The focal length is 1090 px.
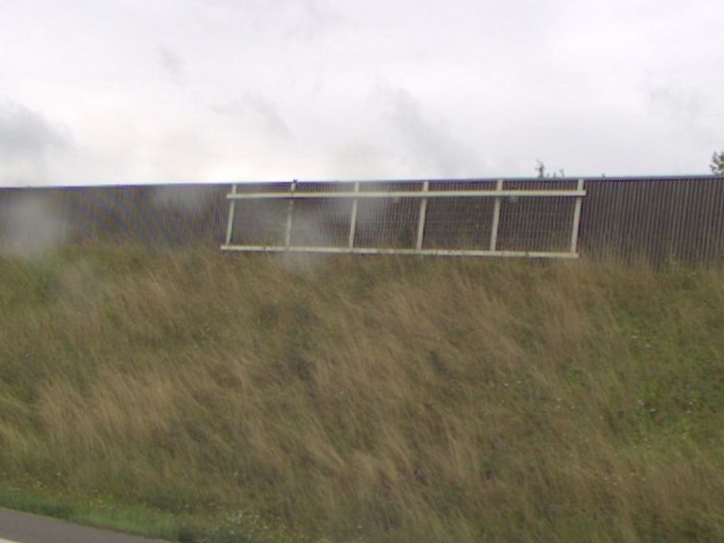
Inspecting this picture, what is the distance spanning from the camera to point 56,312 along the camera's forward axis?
94.5ft

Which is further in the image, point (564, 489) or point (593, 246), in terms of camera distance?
point (593, 246)

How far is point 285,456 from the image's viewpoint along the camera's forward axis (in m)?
19.8

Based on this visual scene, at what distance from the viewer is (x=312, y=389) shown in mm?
22258

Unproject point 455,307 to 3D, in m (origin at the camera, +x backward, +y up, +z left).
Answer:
(-24.55, -0.79, -2.09)

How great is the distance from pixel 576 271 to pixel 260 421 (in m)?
7.97

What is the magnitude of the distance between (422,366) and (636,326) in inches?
169

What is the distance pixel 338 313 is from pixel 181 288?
5.24m

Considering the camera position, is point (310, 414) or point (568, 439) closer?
point (568, 439)

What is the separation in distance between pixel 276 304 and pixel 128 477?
7047mm

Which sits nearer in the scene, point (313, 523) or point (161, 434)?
point (313, 523)

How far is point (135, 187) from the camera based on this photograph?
3392 centimetres

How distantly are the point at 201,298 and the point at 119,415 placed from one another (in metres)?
5.80

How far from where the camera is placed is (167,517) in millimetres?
18577

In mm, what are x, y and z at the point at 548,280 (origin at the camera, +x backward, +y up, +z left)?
(-24428, -203, -4124)

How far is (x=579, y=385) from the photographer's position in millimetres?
20326

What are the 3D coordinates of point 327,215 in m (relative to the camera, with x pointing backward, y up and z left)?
(-30.14, 1.43, 0.93)

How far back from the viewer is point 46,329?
28.3m

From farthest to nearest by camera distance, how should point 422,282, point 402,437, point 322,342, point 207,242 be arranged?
point 207,242 → point 422,282 → point 322,342 → point 402,437

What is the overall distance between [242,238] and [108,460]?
1158 cm

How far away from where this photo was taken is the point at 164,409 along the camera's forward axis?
22.5m

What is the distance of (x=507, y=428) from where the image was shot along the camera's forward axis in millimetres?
19153

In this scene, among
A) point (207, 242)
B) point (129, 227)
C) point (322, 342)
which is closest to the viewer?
point (322, 342)
